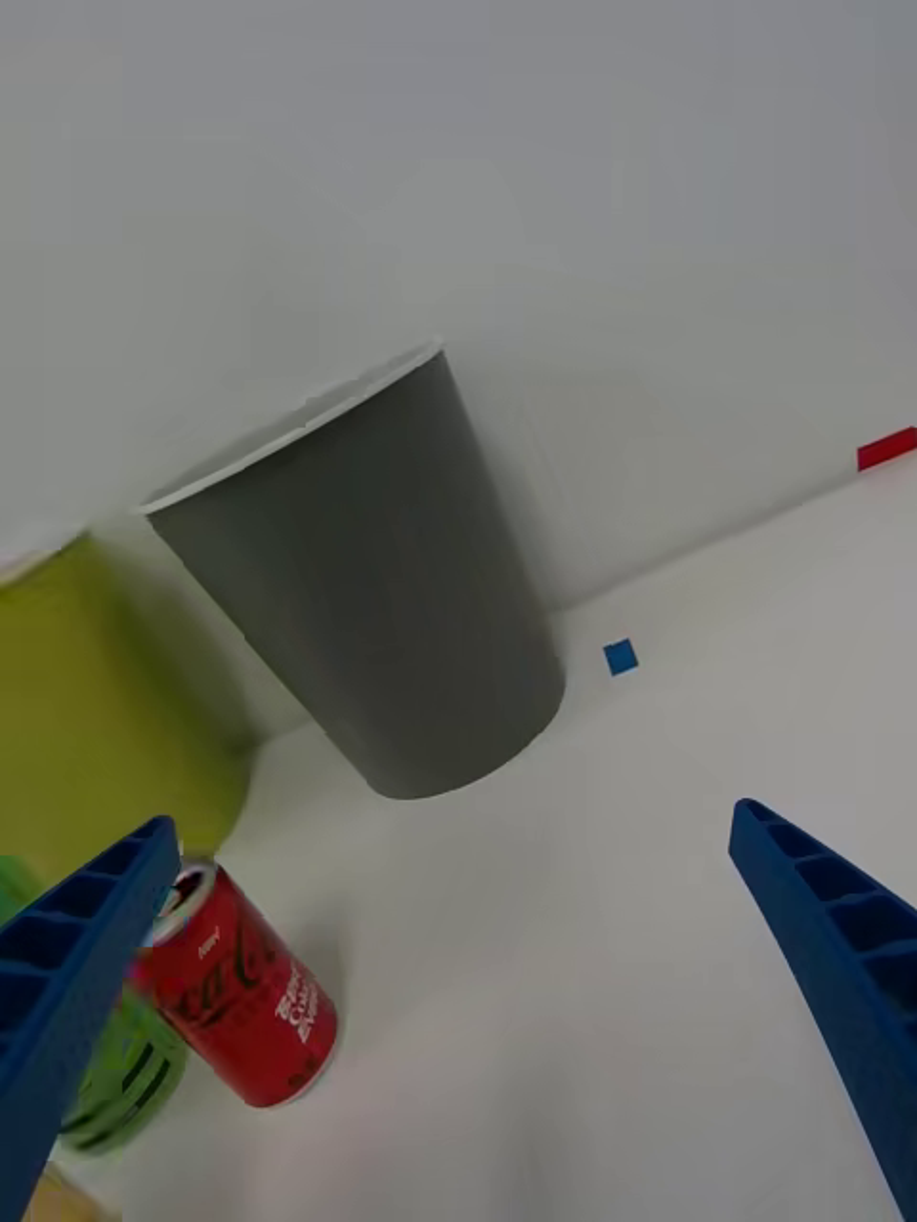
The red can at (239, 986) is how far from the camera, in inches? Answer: 11.3 in.
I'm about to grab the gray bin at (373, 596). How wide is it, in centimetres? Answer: 16.6 cm.
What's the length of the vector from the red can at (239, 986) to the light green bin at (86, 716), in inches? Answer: 9.5 in.
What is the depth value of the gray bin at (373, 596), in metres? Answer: 0.399 m.
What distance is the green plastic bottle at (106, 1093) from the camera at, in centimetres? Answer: 33.0 cm.
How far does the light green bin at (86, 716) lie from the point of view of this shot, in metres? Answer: 0.462 m.
